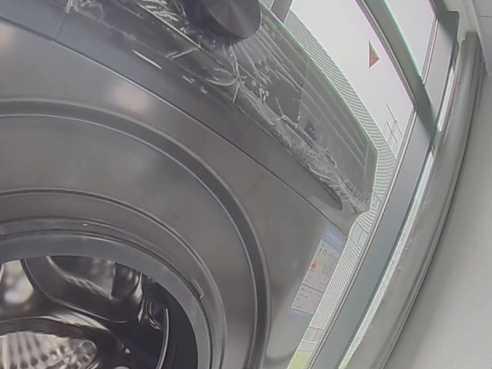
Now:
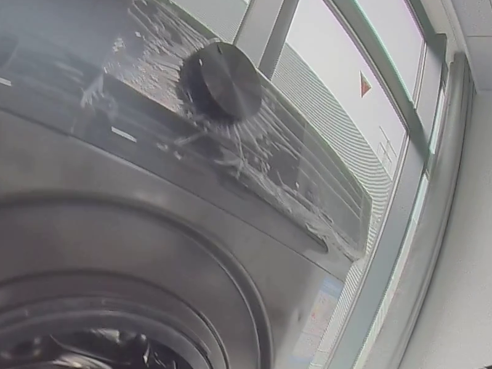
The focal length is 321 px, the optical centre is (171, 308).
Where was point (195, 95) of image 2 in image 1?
[189, 10]
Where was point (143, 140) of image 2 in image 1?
[132, 51]
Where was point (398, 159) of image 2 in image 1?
[403, 138]
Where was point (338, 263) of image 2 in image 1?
[340, 213]
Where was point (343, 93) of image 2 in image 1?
[350, 64]
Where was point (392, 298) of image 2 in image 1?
[392, 274]
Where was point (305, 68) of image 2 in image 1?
[309, 36]
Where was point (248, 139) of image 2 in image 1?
[245, 62]
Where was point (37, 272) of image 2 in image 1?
[15, 188]
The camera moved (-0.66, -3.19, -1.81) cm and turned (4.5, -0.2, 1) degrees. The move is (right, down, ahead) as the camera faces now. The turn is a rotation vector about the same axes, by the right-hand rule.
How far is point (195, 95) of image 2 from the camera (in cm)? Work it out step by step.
Match in image 1: (189, 10)
Lens distortion: too large to triangulate
Depth ~ 18.5 cm
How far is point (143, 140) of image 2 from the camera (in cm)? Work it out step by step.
Match in image 1: (132, 51)
Lens distortion: too large to triangulate
Depth ~ 18.3 cm
